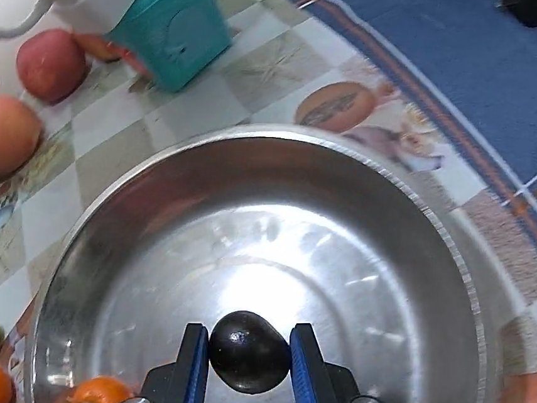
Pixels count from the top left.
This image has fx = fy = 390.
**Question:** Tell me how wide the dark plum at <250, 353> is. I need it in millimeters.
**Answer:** 28 millimeters

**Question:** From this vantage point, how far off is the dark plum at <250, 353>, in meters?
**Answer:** 0.112 meters

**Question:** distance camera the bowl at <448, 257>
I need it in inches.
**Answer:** 5.5 inches

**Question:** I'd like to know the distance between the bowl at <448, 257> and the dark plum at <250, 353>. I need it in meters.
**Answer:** 0.088 meters

